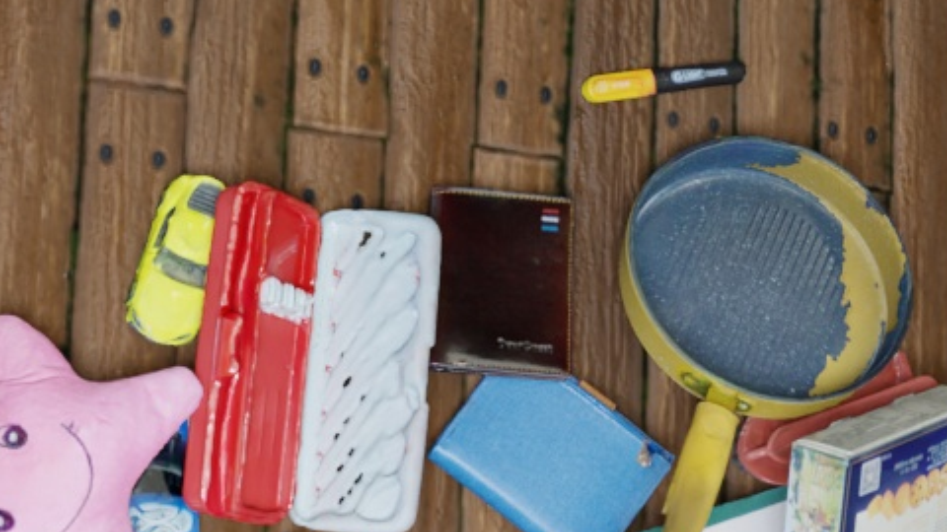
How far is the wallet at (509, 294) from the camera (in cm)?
114.7
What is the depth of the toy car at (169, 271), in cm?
108.2
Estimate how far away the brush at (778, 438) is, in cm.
122.0
